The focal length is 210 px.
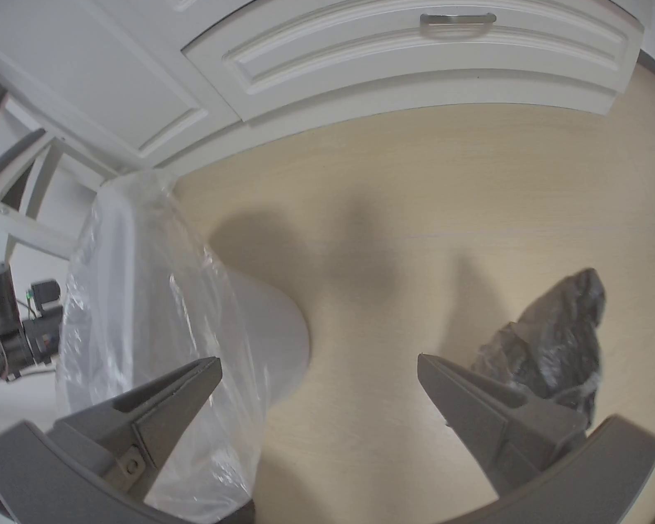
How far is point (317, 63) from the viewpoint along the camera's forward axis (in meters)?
0.253

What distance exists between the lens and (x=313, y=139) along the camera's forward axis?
0.394 m

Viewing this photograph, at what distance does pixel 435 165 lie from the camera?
294 millimetres

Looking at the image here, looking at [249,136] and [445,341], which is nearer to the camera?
[445,341]

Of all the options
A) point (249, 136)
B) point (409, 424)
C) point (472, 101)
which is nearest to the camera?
point (409, 424)

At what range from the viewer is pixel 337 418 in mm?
246

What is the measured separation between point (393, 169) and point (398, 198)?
5.5 cm

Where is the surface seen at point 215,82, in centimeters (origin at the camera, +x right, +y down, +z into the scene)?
(-19.2, -31.0, 27.0)

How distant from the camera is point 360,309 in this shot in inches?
10.98

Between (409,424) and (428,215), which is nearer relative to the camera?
(409,424)

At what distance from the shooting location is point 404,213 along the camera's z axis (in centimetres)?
29.3

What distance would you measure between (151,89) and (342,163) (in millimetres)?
406

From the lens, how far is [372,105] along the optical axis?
0.336m

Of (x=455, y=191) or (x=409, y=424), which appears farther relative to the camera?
(x=455, y=191)

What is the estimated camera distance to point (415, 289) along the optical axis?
0.261 m

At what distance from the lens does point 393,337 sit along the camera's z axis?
255 millimetres

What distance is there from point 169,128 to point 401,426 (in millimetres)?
691

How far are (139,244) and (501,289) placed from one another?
342mm

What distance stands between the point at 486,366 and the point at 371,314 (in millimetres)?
150

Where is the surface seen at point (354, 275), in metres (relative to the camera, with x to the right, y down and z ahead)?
(0.037, 0.018, 0.295)

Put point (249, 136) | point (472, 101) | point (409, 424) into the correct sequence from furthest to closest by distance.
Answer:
1. point (249, 136)
2. point (472, 101)
3. point (409, 424)

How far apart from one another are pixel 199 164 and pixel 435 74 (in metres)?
0.596

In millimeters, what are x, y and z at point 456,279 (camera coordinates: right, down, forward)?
(162, 23, 246)
